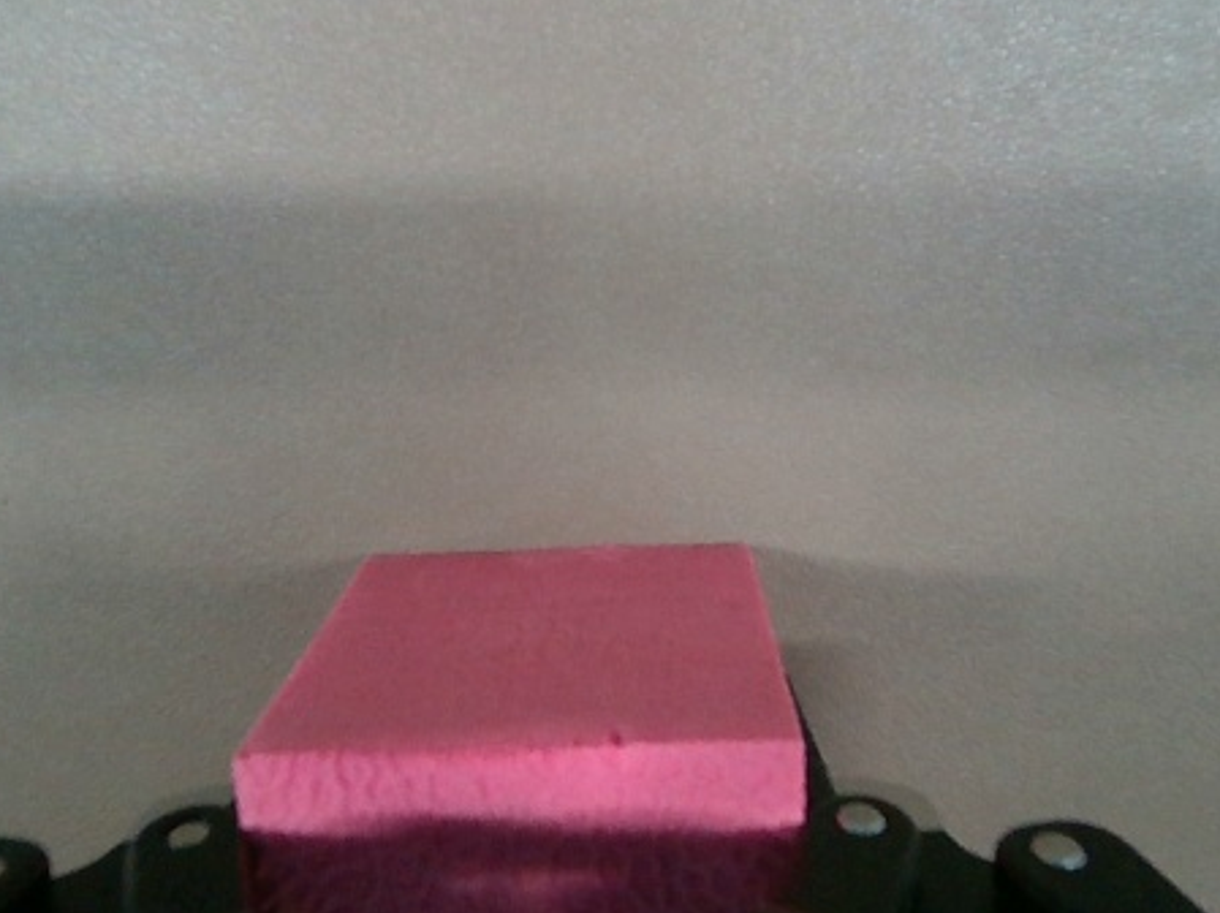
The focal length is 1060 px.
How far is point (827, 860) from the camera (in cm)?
10.6
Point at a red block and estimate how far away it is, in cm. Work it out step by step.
Position in the image: (523, 762)
Edges: (235, 760), (802, 760)
Span in the image = 802 − 235 = 567 px
Actual span ≈ 5.9 cm
Depth = focal length × actual span ÷ span in the image = 1060 × 5.9 ÷ 567 = 11.0 cm
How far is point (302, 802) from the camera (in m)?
0.109
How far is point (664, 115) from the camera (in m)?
0.153
